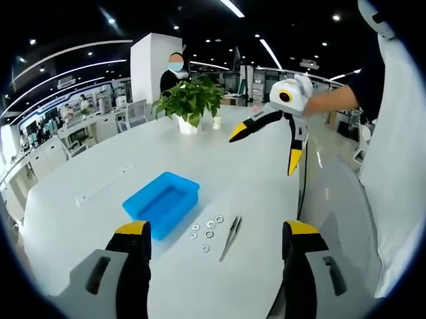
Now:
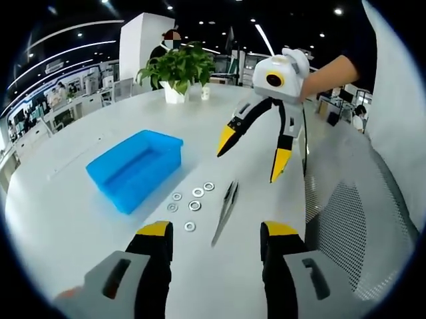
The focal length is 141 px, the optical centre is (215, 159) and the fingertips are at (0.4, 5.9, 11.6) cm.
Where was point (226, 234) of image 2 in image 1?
[231, 253]
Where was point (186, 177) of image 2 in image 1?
[202, 212]
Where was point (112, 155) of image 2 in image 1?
[143, 194]
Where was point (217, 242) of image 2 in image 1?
[224, 259]
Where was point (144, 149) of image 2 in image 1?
[166, 186]
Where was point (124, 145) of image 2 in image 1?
[151, 186]
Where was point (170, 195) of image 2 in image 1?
[191, 226]
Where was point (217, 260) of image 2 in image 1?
[224, 273]
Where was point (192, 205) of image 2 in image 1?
[206, 233]
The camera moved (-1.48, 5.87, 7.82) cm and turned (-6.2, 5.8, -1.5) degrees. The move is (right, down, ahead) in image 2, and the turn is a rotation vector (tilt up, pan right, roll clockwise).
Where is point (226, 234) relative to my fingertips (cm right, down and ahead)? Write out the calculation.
Match in image 1: (231, 253)
Lens distortion: too large to triangulate
Estimated depth ≈ 16.8 cm
Right of the camera ≈ 1.4 cm
Down from the camera ≈ 9.9 cm
From the fingertips = (right, down, depth) - fingertips = (1.4, 9.9, 16.8) - (0.4, 5.9, 11.6) = (1.0, 4.0, 5.2) cm
Is that point where the fingertips would close? no
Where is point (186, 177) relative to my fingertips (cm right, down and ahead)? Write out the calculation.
Match in image 1: (202, 212)
Lens distortion: too large to triangulate
Estimated depth ≈ 25.1 cm
Right of the camera ≈ -5.3 cm
Down from the camera ≈ 3.3 cm
From the fingertips = (right, down, depth) - fingertips = (-5.3, 3.3, 25.1) - (0.4, 5.9, 11.6) = (-5.7, -2.6, 13.5) cm
Is that point where the fingertips would close? no
